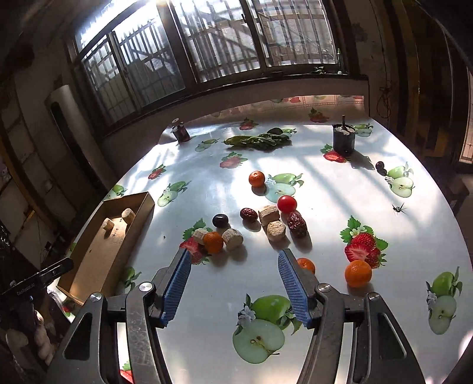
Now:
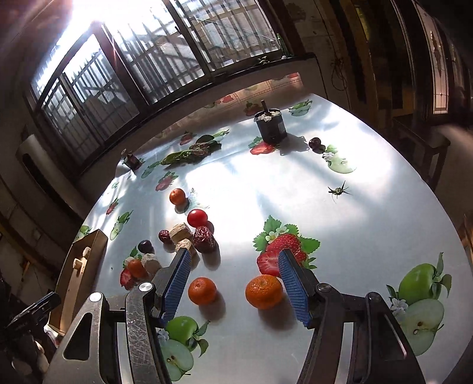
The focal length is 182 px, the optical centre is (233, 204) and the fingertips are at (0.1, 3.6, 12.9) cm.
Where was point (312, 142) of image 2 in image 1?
[378, 164]
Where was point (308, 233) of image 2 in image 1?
[380, 235]
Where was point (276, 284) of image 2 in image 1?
[370, 268]
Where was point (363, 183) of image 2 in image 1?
[416, 208]
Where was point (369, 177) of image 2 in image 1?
[419, 205]
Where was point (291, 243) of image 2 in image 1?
[369, 240]
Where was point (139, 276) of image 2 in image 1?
[213, 251]
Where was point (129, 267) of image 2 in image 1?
[206, 239]
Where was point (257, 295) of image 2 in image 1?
[358, 276]
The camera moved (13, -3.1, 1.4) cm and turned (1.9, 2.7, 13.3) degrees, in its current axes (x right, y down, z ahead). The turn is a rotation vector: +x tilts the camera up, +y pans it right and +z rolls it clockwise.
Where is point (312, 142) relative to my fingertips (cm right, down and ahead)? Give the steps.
Match in image 1: (378, 164)
Lens distortion: too large to triangulate
Estimated depth ≈ 29.6 cm
Right of the camera ≈ 14.4 cm
Down from the camera ≈ -11.2 cm
Offset = (right, down, depth) − fingertips = (14.4, -11.2, 29.6) − (0.1, 3.6, 12.9) = (14.3, -14.8, 16.7) cm
Is that point where the fingertips would close? no
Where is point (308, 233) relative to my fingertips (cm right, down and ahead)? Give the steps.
Match in image 1: (380, 235)
Lens distortion: too large to triangulate
Estimated depth ≈ 20.1 cm
Right of the camera ≈ 8.9 cm
Down from the camera ≈ 3.5 cm
Offset = (right, down, depth) − fingertips = (8.9, 3.5, 20.1) − (0.1, 3.6, 12.9) = (8.8, -0.1, 7.2) cm
Is that point where the fingertips would close? no
